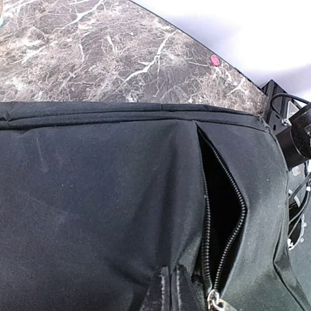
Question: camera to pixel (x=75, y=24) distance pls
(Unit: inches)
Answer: 12.5 inches.

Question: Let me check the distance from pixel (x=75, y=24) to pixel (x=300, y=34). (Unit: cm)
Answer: Roughly 44.0 centimetres.

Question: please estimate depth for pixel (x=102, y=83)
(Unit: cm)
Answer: It's about 29.0 centimetres away.

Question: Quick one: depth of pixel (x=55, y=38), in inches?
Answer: Depth: 11.6 inches.

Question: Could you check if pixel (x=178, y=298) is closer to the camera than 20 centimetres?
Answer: Yep.

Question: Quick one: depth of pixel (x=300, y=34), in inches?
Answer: That's 13.5 inches.

